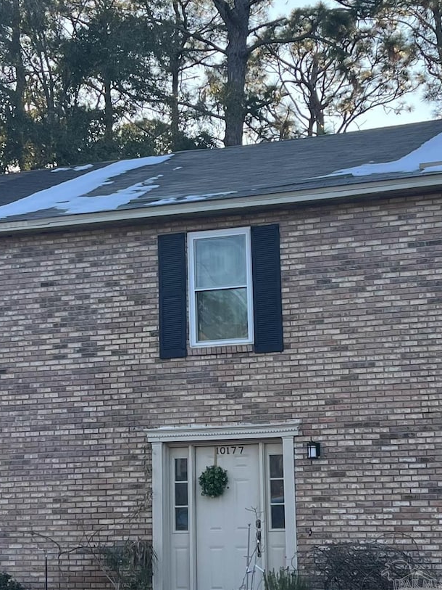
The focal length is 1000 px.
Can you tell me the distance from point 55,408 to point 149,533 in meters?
2.03

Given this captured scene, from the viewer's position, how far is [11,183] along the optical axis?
665 inches

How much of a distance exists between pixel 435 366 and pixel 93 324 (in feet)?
14.3

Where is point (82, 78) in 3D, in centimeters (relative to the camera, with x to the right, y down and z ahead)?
(-364, -568, 2608)

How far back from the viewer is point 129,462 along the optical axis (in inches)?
487

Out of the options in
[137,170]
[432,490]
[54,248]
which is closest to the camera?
[432,490]

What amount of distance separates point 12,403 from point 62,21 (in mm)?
16358

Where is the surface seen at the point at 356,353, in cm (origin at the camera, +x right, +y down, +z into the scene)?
(161, 69, 1176)

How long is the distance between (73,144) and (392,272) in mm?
14592

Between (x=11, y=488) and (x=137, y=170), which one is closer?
(x=11, y=488)

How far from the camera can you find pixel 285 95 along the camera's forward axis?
2824 cm

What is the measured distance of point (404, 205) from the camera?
11.9 metres

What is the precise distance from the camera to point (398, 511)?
37.0 feet

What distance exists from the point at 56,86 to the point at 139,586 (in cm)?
1739

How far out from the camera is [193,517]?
1218cm

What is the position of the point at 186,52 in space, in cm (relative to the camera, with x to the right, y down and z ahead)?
(-95, -669, 2750)

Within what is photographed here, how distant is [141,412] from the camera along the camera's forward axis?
490 inches

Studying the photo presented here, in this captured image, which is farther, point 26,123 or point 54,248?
point 26,123

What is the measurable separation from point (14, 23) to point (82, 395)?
16377mm

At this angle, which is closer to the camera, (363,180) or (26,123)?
(363,180)

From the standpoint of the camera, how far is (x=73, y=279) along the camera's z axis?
42.8 ft

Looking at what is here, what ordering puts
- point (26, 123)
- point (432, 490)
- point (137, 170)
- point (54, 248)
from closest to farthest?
point (432, 490), point (54, 248), point (137, 170), point (26, 123)

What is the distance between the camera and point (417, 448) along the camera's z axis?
37.2ft
